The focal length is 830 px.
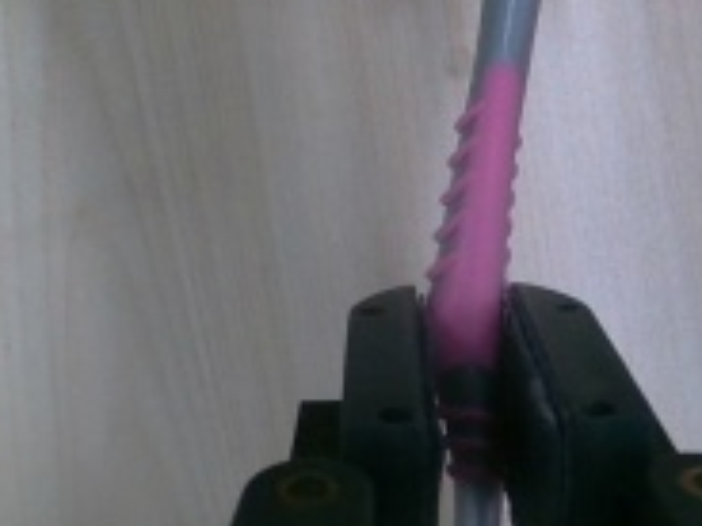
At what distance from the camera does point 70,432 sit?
6.79 inches

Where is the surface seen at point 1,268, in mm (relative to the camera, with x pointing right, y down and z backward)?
(-72, 1, -175)

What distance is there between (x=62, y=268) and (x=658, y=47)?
0.425 feet

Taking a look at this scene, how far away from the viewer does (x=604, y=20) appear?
0.168 metres

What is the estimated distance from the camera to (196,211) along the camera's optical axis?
0.565ft

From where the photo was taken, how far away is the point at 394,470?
7.5 cm

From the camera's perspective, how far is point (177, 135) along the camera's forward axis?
0.568 ft

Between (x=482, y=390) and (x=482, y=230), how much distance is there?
19mm

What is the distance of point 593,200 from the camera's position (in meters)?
0.167

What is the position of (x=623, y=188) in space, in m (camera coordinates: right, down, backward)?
(0.055, -0.015, -0.167)

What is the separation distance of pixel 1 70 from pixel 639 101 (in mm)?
131

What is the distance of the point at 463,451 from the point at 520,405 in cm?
1.3

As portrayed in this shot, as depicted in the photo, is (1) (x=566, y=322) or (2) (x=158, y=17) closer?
(1) (x=566, y=322)

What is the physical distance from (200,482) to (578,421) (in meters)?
0.115

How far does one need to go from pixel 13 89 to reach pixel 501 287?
12.5 centimetres

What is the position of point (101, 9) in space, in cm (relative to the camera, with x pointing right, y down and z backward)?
(-5.1, -5.2, -17.6)

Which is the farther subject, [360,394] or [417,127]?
[417,127]

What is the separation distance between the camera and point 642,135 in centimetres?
16.7

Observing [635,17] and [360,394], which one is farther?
[635,17]

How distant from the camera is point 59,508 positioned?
0.565 feet

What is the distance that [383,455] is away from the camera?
0.075 metres
